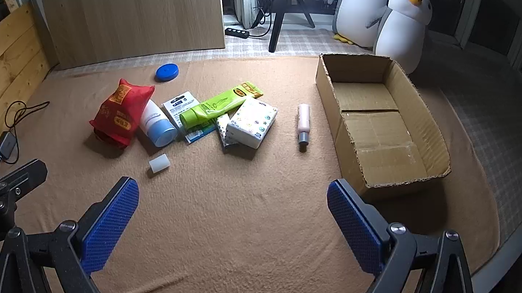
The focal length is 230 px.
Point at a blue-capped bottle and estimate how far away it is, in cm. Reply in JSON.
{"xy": [157, 124], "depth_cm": 34.4}
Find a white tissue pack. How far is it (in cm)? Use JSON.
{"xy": [252, 122], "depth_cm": 32.5}
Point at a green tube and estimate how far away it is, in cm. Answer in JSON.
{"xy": [220, 105], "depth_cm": 37.5}
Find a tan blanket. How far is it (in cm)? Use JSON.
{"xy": [231, 244], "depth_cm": 24.1}
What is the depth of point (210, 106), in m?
0.372
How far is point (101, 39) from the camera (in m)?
0.526
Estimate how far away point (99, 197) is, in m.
0.290
